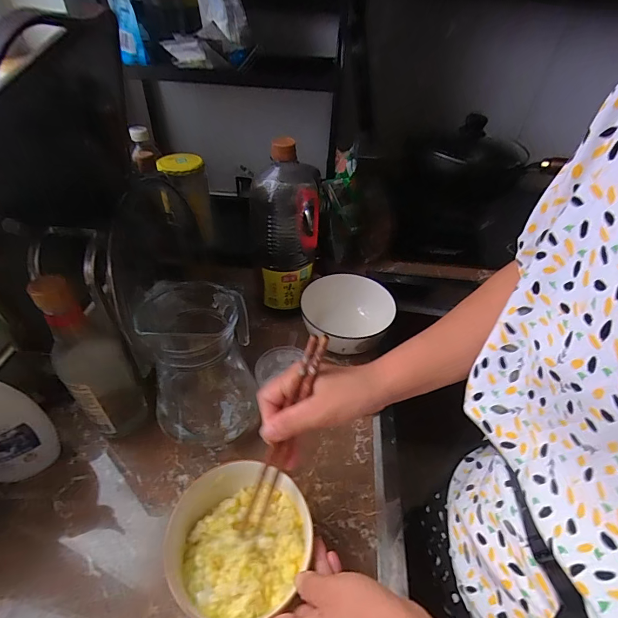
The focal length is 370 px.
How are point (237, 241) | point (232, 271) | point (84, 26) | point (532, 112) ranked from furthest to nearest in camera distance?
point (532, 112), point (237, 241), point (232, 271), point (84, 26)

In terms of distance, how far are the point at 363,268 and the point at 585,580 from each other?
2.086 ft

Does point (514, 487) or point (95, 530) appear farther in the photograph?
point (95, 530)

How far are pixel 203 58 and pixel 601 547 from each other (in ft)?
2.338

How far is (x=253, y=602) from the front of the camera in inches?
12.64

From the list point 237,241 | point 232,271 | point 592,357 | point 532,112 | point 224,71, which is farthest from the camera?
point 532,112

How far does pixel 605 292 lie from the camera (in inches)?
8.03

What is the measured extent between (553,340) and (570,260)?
54mm

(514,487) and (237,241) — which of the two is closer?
(514,487)

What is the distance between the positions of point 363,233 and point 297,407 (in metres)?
0.512

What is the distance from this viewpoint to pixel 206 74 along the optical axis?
1.901 feet

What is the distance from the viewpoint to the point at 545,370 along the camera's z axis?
25.6 centimetres

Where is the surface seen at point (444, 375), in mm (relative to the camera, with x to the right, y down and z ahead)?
(124, 60, 334)

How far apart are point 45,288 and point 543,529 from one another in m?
0.446

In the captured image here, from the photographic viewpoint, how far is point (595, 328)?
0.694 feet

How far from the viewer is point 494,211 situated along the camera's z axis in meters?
0.889

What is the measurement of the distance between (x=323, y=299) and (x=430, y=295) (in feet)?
0.954

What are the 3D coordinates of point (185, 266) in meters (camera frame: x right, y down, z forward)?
(-0.231, -0.080, 0.683)

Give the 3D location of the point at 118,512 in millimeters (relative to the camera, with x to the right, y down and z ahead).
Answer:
(-222, 236, 425)

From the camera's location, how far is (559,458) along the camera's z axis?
0.261 meters

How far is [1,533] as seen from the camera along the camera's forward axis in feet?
1.329

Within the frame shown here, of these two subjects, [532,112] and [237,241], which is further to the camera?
[532,112]

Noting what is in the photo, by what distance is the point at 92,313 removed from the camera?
16.31 inches
